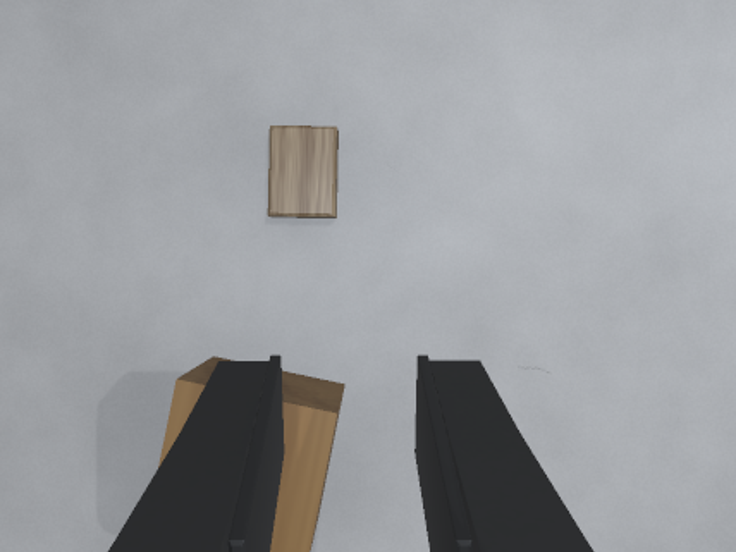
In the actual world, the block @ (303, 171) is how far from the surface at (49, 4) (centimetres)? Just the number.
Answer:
10
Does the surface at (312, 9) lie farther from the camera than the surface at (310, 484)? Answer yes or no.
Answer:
Yes
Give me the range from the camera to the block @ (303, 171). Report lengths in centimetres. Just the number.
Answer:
21
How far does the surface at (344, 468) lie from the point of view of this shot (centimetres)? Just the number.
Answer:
23
